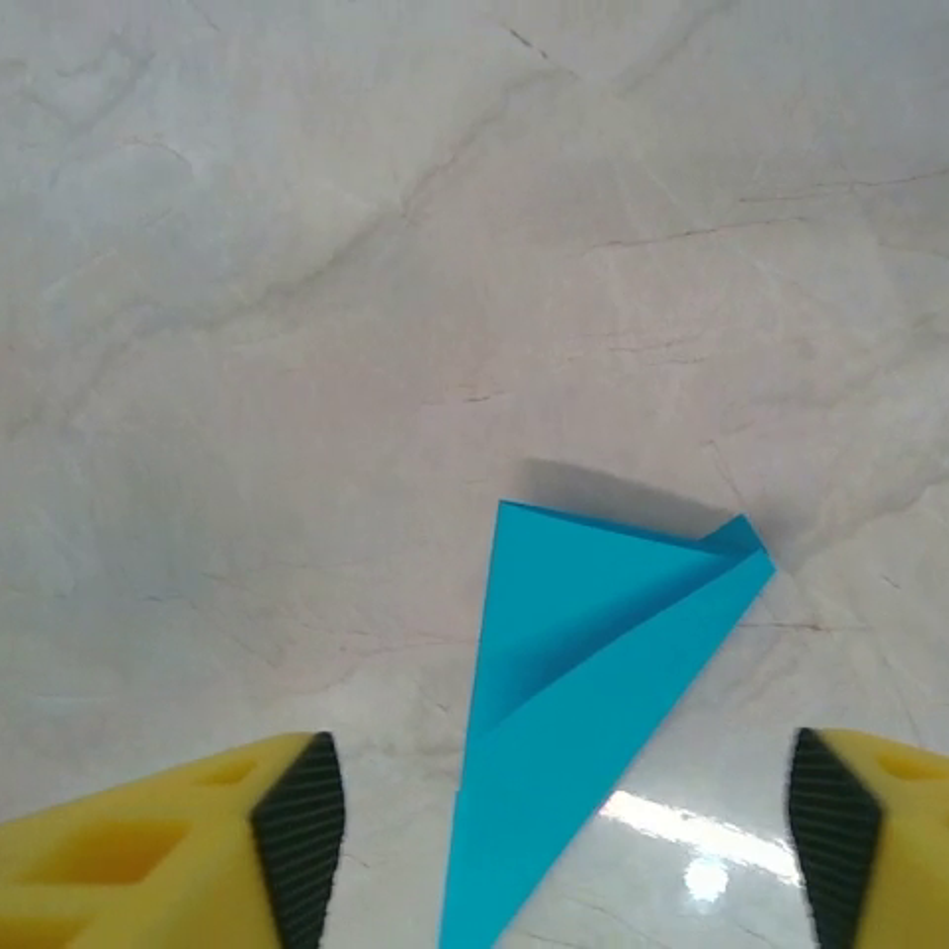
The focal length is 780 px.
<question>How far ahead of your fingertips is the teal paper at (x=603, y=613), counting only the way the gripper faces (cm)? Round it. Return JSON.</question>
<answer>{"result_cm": 11}</answer>
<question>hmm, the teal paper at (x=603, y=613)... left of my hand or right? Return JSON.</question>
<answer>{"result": "right"}</answer>
